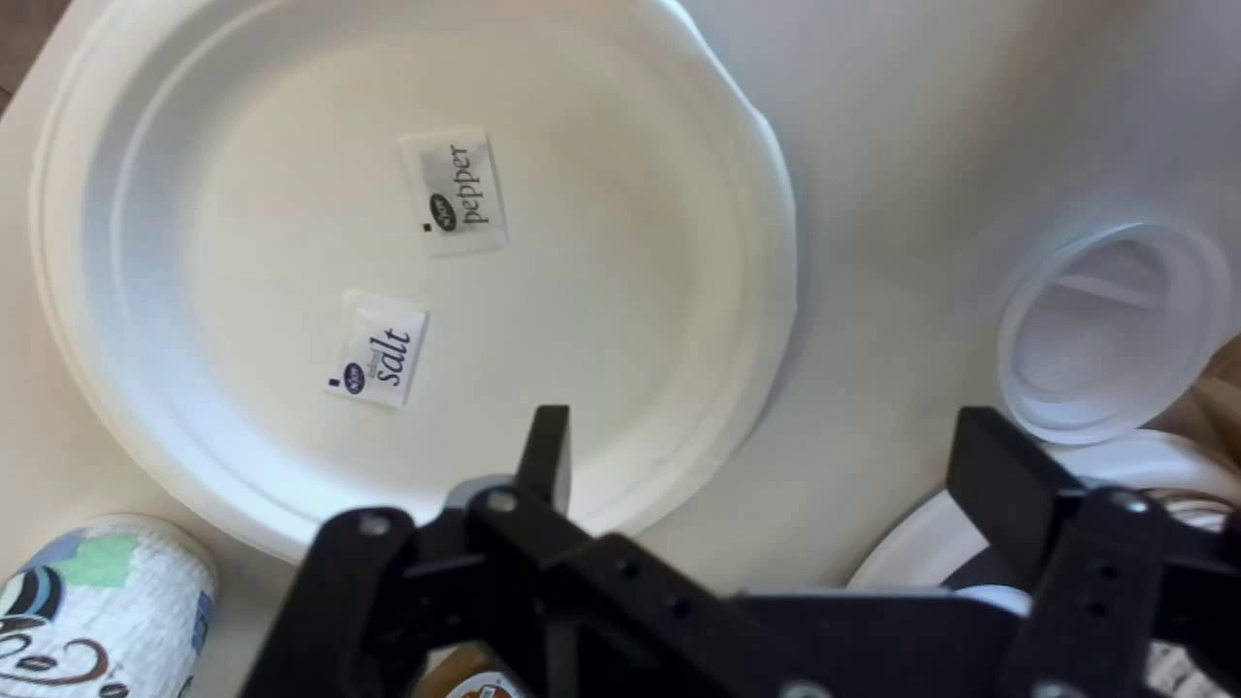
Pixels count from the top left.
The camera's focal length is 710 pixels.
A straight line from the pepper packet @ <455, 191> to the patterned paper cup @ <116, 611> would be 17cm long.
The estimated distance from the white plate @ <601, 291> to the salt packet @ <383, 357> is 8cm.
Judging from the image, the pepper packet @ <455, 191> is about 4cm long.
